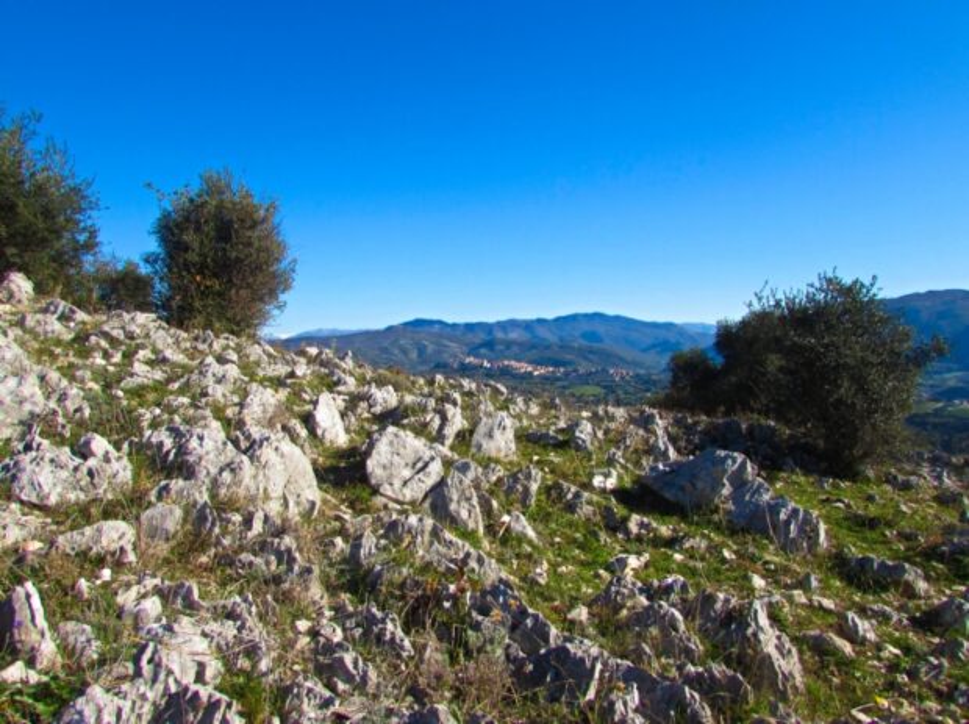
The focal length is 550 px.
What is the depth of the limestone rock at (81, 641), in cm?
364.1
